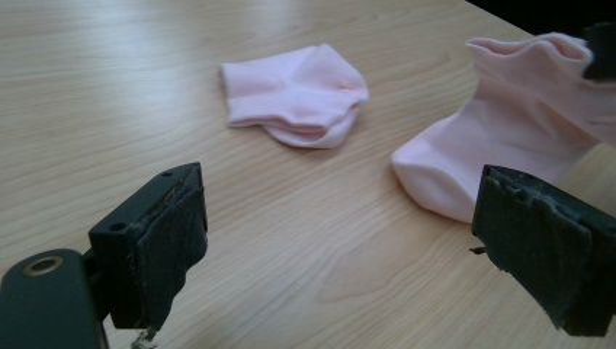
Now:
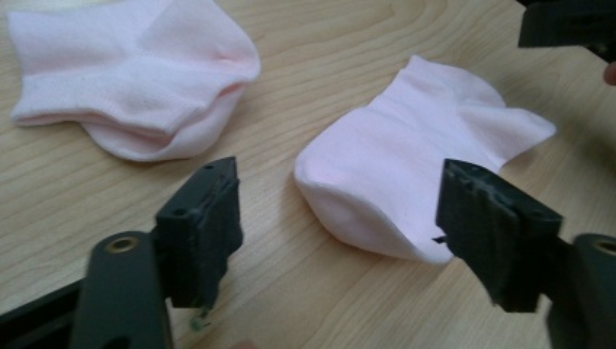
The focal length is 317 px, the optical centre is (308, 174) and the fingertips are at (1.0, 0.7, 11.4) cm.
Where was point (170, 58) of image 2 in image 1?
[312, 88]
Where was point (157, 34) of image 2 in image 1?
[303, 74]
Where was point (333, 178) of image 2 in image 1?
[422, 158]
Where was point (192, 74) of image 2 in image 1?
[330, 96]
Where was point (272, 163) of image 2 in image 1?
[378, 156]
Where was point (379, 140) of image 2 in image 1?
[457, 134]
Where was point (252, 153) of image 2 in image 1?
[366, 148]
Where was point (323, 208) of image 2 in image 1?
[413, 181]
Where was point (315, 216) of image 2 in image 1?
[406, 192]
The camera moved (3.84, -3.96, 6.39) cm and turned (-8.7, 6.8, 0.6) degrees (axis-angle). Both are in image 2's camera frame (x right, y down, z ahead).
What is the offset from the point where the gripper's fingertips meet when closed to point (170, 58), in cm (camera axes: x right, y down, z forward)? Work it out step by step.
Match in image 1: (312, 88)
Lens distortion: small
With the camera's turn undone = (312, 88) rotated by (8.7, -6.8, -0.6) degrees = (272, 33)
Shift in x = 272 - 170 = 102 px
Pixels from centre = 272 - 308 = -36 px
Depth = (focal length * move right - pixels from centre * move ahead) / shift = (317 * 3.84 - (-36) * 6.39) / 102 = (1217.28 - (-230.04)) / 102 = 1447.32 / 102 = 14.2 cm
Right of the camera = (x - centre x) * depth / focal length = (170 - 308) * 14.2 / 317 = -6.2 cm
Down from the camera = (y - centre y) * depth / focal length = (58 - 174) * 14.2 / 317 = -5.2 cm
From the fingertips = (right, down, depth) - fingertips = (-6.2, -5.2, 14.2) - (1.0, 0.7, 11.4) = (-7.2, -5.9, 2.8) cm
Between the fingers? no
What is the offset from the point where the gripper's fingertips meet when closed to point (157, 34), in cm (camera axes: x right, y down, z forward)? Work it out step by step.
Match in image 1: (303, 74)
Lens distortion: small
With the camera's turn undone = (303, 74) rotated by (8.7, -6.8, -0.6) degrees = (262, 17)
Shift in x = 262 - 157 = 105 px
Pixels from centre = 262 - 308 = -46 px
Depth = (focal length * move right - pixels from centre * move ahead) / shift = (317 * 3.84 - (-46) * 6.39) / 105 = (1217.28 - (-293.94)) / 105 = 1511.22 / 105 = 14.4 cm
Right of the camera = (x - centre x) * depth / focal length = (157 - 308) * 14.4 / 317 = -6.9 cm
Down from the camera = (y - centre y) * depth / focal length = (34 - 174) * 14.4 / 317 = -6.4 cm
From the fingertips = (right, down, depth) - fingertips = (-6.9, -6.4, 14.4) - (1.0, 0.7, 11.4) = (-7.9, -7.1, 3.0) cm
Between the fingers? no
